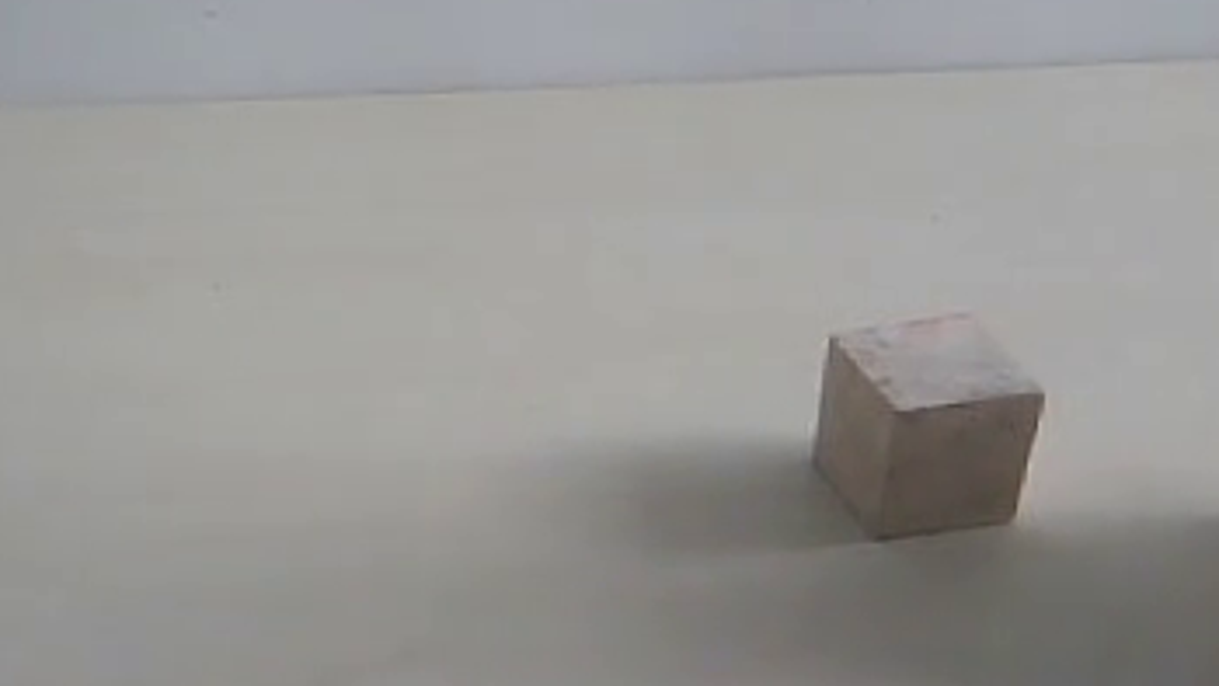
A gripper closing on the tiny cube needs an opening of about 54 mm.
